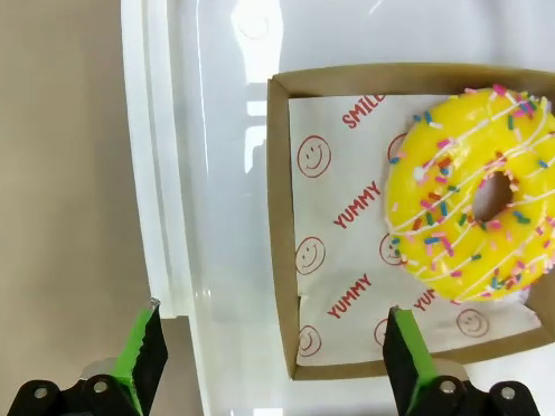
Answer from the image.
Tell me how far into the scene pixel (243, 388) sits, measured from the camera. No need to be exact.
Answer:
Approximately 8 in.
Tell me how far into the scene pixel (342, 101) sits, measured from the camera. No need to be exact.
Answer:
Approximately 6 in.
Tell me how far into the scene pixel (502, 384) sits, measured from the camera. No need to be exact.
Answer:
Approximately 3 in.
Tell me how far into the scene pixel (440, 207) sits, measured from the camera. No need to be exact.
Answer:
Approximately 6 in.
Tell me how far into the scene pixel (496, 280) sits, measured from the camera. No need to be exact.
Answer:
Approximately 6 in.
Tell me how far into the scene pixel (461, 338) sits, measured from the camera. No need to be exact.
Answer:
Approximately 7 in.
